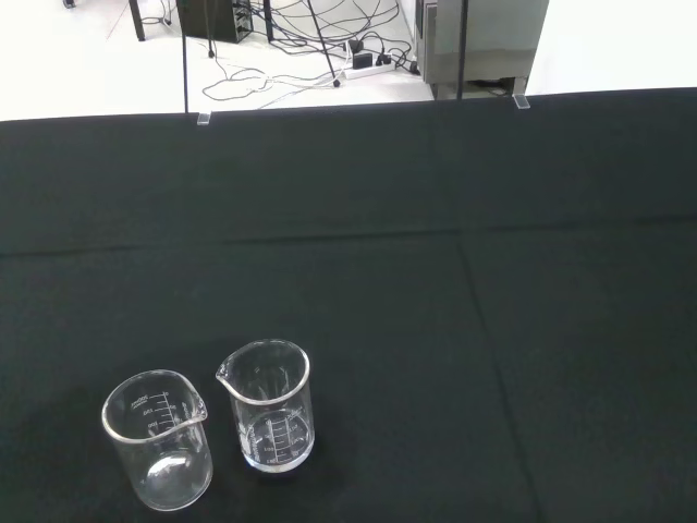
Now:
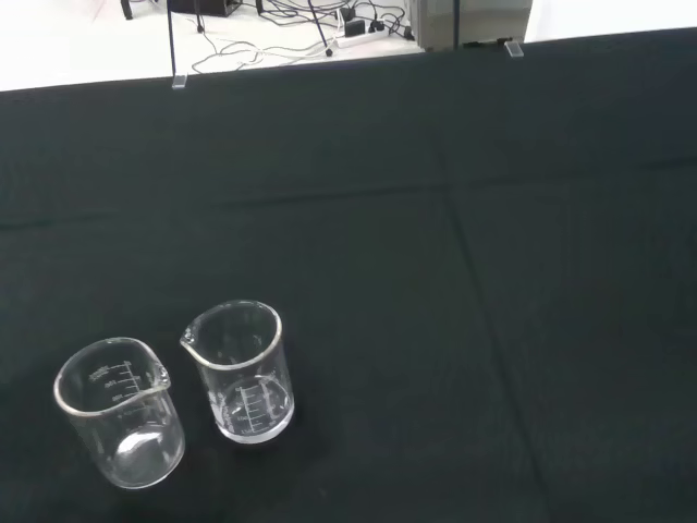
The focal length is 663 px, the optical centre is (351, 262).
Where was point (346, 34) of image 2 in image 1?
[354, 66]
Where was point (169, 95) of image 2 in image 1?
[192, 131]
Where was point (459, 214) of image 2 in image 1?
[468, 259]
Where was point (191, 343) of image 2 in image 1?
[225, 378]
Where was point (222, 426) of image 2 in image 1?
[248, 455]
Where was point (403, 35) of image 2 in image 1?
[409, 69]
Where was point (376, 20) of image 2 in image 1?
[383, 53]
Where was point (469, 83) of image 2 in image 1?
[479, 132]
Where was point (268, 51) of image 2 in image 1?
[277, 79]
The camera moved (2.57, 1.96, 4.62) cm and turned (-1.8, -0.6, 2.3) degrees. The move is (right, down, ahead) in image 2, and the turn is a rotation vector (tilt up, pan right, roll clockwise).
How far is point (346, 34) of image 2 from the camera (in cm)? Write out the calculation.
In image 1: (354, 66)
Lens distortion: small
With the camera's turn undone = (354, 66) rotated by (1.8, 0.6, -2.3) degrees = (353, 43)
Shift in y = 43 - 34 = 9 px, too small to triangulate
Estimated depth: about 288.6 cm
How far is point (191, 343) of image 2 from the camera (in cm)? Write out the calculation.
In image 1: (225, 378)
Lens distortion: small
With the camera's turn undone = (225, 378) rotated by (1.8, 0.6, -2.3) degrees = (237, 361)
Shift in x = 237 - 191 = 46 px
Pixels from centre = 237 - 351 = -114 px
Depth = (focal length * move right - pixels from centre * move ahead) / shift = (663 * 2.57 - (-114) * 4.62) / 46 = (1703.91 - (-526.68)) / 46 = 2230.59 / 46 = 48.5 cm
